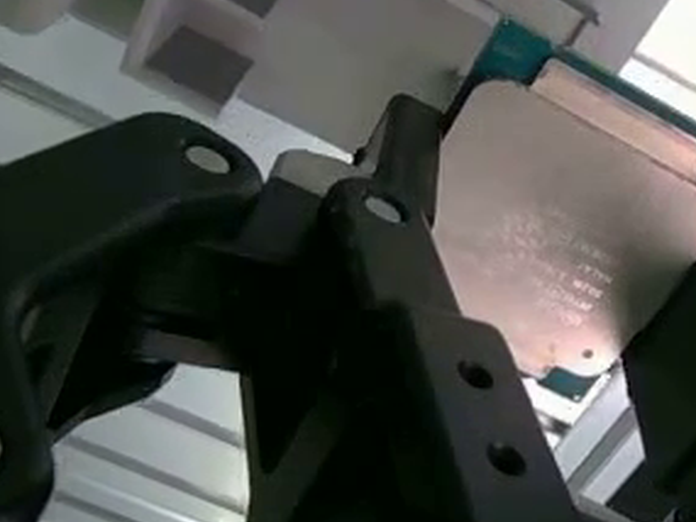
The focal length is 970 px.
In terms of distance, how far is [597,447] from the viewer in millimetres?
411

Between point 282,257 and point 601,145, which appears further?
point 601,145

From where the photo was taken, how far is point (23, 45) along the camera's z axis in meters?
0.36

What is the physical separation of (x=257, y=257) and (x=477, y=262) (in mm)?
50

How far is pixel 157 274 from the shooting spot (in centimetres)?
10.2

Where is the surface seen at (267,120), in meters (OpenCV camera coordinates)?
(-0.028, -0.050, 0.354)

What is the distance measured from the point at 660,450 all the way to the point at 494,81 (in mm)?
56

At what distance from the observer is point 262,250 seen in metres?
0.10

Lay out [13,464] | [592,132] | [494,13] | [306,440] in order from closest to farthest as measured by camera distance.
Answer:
[13,464] → [306,440] → [592,132] → [494,13]

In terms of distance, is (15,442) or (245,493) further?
(245,493)

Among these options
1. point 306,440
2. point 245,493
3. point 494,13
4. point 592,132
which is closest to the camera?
point 306,440

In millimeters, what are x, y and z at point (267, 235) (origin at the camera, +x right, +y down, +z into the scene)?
(-8, -3, 108)

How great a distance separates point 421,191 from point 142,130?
0.111ft

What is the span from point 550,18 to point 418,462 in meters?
0.25

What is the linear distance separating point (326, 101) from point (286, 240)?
238mm

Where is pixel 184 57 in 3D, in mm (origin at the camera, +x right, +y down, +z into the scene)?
(-51, -65, 317)

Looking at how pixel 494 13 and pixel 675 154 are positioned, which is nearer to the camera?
pixel 675 154

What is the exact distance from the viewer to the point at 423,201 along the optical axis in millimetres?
118

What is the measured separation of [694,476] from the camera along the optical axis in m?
0.12

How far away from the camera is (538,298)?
0.15 meters

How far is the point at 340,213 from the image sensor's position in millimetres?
106

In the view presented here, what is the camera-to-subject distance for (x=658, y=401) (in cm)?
13.7

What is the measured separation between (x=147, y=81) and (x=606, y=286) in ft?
0.66
